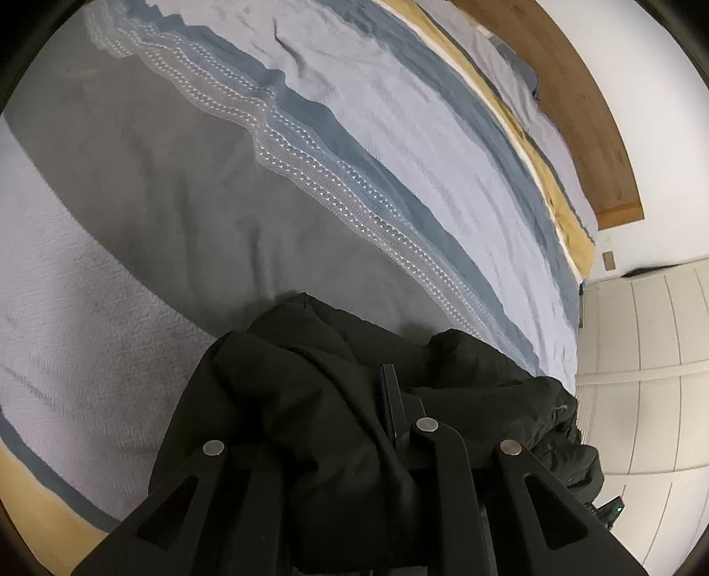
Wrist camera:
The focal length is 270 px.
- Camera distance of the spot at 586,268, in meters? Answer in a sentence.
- In camera coordinates, the spot at 586,268 has a depth of 0.939 m.
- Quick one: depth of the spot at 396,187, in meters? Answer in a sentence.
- The spot at 396,187 is at a depth of 0.301 m.
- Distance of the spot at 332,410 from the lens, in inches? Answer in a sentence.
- Relative to the camera, the spot at 332,410 sits at a depth of 3.1 in.
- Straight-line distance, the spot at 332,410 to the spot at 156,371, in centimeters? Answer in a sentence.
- The distance from the spot at 332,410 to the spot at 156,371 is 14.4 cm.
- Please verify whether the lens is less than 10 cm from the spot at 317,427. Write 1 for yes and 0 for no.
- 1
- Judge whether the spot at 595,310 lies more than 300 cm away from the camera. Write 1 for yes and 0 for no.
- 0
